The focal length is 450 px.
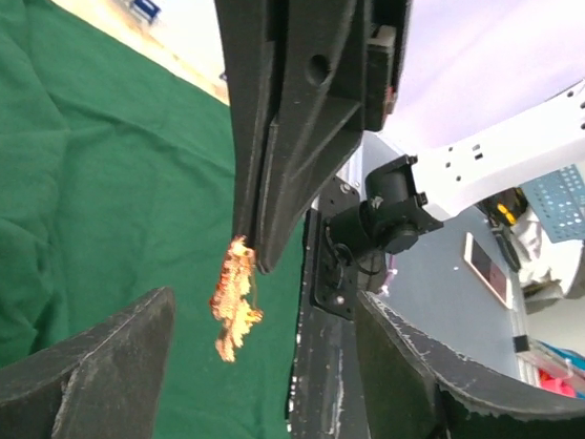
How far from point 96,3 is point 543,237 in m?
1.30

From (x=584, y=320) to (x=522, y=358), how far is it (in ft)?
5.86

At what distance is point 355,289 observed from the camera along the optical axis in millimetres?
562

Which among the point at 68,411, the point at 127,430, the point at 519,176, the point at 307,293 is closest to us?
the point at 68,411

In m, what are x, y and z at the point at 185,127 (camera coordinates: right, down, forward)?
(-0.115, -0.098, 0.483)

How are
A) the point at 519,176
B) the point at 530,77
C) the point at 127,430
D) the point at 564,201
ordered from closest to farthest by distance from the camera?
1. the point at 127,430
2. the point at 519,176
3. the point at 530,77
4. the point at 564,201

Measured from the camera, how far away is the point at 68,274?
344 millimetres

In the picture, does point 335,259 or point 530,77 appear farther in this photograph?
point 530,77

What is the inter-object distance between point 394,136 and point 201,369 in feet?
1.89

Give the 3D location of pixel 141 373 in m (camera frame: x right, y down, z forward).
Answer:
(-0.038, 0.039, 0.113)

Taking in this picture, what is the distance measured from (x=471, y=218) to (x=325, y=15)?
33.09 inches

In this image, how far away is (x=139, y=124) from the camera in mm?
442

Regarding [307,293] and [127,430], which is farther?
[307,293]

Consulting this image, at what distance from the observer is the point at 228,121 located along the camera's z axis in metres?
0.53

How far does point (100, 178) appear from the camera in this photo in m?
0.39

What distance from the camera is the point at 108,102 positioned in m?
0.43

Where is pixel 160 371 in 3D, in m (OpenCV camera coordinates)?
(-0.039, 0.045, 0.132)

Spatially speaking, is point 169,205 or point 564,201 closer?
point 169,205

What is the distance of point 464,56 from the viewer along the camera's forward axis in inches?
26.75

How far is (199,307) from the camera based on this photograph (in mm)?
413

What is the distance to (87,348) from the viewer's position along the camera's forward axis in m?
0.09

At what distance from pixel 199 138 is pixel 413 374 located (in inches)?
17.41

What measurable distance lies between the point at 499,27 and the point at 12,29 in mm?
596
